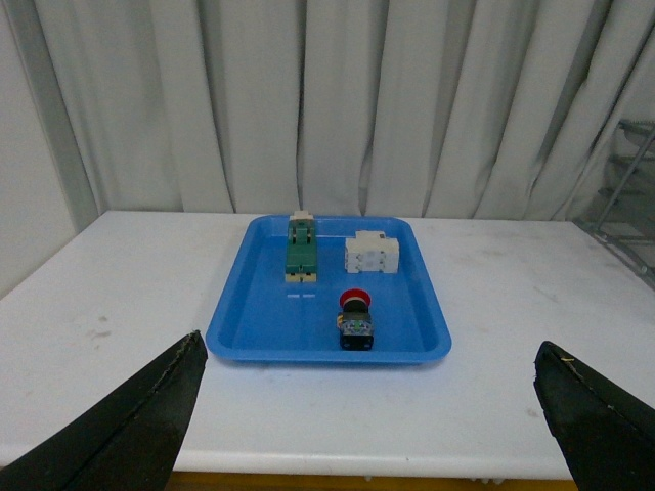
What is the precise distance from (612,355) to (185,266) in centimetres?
56.6

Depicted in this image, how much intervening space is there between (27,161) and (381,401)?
0.585 m

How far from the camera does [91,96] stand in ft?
2.097

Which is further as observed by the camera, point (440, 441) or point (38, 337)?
point (38, 337)

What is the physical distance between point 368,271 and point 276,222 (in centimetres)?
18.1

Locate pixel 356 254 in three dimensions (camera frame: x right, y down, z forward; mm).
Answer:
(42, 4, 582)

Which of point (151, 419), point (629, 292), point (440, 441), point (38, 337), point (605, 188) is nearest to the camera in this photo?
point (151, 419)

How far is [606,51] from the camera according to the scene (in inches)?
22.93

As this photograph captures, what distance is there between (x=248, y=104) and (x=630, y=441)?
25.49 inches

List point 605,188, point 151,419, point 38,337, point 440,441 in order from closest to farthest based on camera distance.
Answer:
1. point 151,419
2. point 440,441
3. point 38,337
4. point 605,188

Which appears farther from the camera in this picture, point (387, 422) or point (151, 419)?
point (387, 422)

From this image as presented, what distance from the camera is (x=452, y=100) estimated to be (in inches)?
24.99

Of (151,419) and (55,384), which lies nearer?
(151,419)

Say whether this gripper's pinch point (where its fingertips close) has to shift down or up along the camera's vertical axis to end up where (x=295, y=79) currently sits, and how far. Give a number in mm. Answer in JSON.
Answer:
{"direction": "up", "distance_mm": 281}

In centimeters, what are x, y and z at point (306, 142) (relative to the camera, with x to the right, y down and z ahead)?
(-3.4, -17.8, 66.7)

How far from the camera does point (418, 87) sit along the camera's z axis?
612mm

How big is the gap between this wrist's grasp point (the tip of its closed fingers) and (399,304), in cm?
44.5

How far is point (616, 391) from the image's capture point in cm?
8.0

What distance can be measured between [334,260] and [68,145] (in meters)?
0.474

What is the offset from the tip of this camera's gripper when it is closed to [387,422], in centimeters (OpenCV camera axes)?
(4.8, 14.0, 28.2)

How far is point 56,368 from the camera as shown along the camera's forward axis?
43.4cm

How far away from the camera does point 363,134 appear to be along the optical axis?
654 mm

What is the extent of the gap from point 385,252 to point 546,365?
488mm

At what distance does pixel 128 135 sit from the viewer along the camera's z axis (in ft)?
2.216

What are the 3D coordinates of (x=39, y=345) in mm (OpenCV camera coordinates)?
(-329, 107, 463)

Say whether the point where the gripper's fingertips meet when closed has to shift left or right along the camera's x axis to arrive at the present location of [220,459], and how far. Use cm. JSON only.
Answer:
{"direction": "left", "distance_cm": 10.1}

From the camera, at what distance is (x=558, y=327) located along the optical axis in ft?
1.650
